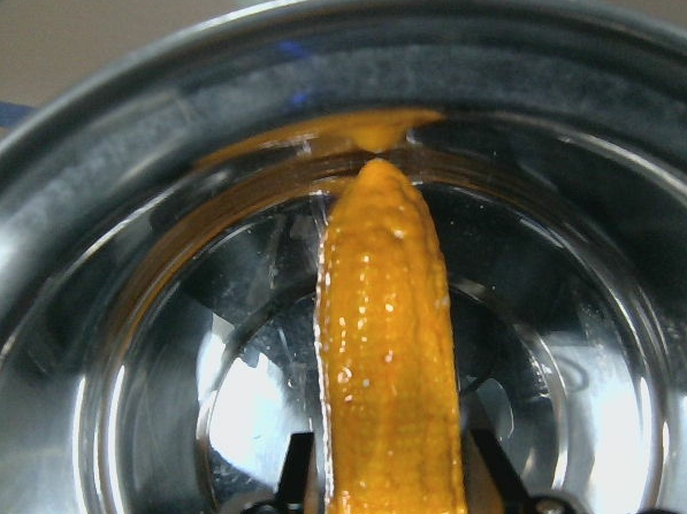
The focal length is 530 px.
How far are the pincers' tips from the corn located at [383, 321]? -> Approximately 4.5 cm.
